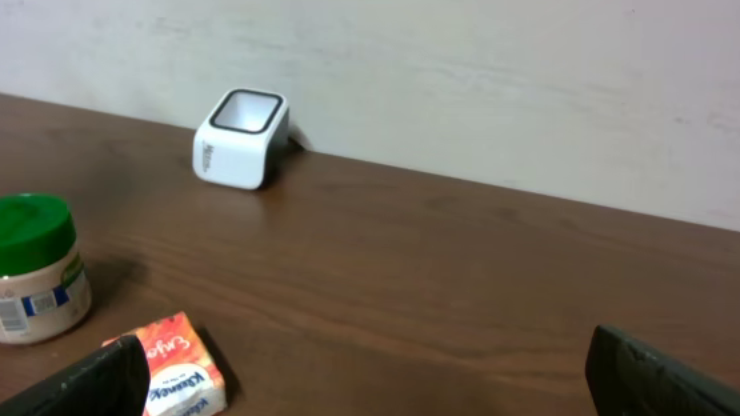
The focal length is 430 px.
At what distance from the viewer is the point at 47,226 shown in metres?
0.263

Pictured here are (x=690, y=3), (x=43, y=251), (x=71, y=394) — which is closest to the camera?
(x=71, y=394)

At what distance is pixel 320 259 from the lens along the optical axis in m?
0.407

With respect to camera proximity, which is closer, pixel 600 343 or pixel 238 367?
pixel 600 343

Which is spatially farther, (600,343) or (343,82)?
(343,82)

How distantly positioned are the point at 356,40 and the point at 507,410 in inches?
17.90

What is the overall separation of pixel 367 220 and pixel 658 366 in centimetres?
40.9

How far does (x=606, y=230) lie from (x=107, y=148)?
640 mm

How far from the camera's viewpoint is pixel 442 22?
529mm

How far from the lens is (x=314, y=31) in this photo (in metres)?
0.560

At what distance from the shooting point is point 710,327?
1.283 ft

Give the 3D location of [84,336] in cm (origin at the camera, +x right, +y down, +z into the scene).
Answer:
(-19.8, 8.9, 29.3)

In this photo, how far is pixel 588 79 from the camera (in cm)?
52.9

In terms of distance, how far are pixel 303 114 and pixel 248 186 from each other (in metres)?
0.162

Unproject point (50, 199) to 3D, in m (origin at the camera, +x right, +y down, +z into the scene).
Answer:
(-0.219, -0.006, 0.289)

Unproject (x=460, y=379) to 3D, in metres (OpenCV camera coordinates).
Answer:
(0.064, 0.121, 0.304)

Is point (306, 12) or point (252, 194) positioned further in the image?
point (306, 12)

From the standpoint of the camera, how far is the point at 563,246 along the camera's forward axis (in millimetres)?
485

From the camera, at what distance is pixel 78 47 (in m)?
0.628

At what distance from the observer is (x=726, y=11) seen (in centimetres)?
47.5

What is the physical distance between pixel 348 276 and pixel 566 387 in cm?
19.0

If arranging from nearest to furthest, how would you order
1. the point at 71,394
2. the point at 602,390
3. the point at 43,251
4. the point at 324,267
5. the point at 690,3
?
the point at 71,394 → the point at 602,390 → the point at 43,251 → the point at 324,267 → the point at 690,3

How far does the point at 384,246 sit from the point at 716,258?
39.5 centimetres
